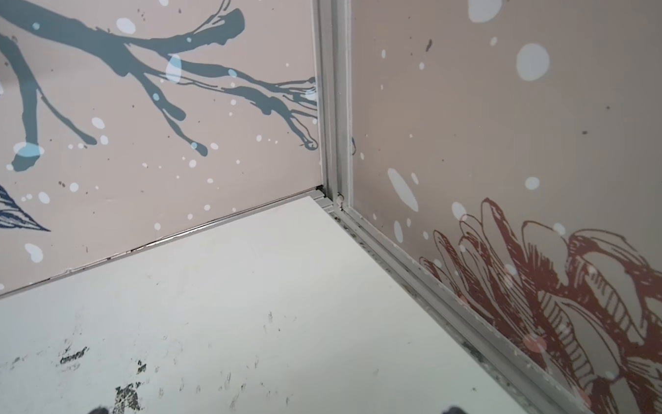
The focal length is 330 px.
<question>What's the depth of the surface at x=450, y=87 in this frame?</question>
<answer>The camera sees the surface at x=450, y=87 at a depth of 0.334m.</answer>
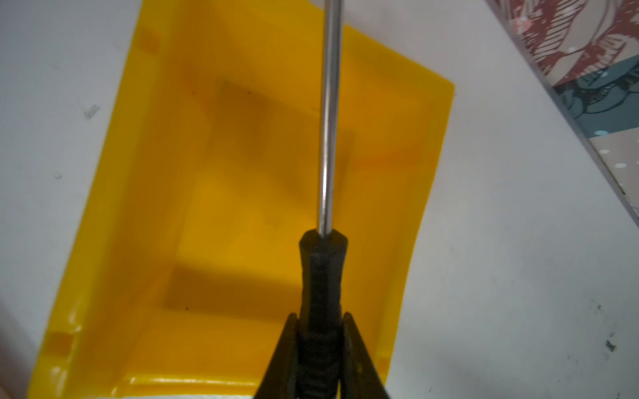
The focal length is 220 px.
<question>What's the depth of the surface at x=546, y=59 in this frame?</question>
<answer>The camera sees the surface at x=546, y=59 at a depth of 0.249m.</answer>
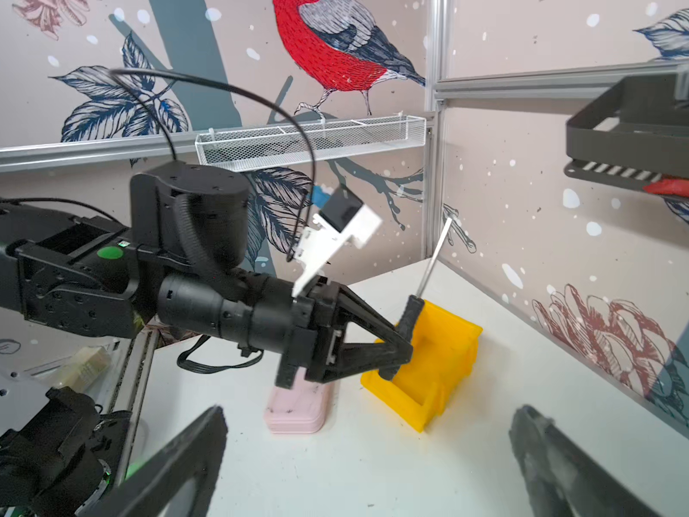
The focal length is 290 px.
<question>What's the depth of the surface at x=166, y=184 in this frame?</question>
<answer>The camera sees the surface at x=166, y=184 at a depth of 0.197m.</answer>
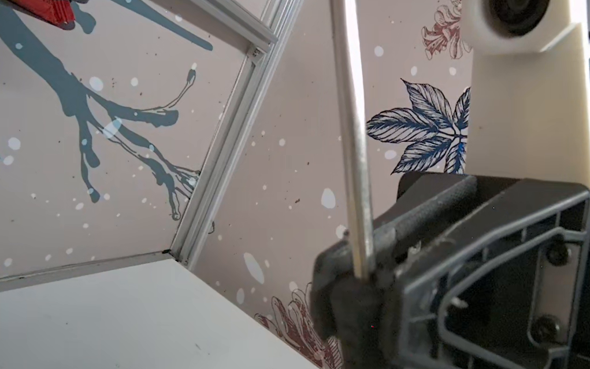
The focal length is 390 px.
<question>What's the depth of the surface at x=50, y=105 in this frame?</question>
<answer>The camera sees the surface at x=50, y=105 at a depth of 0.554m.</answer>
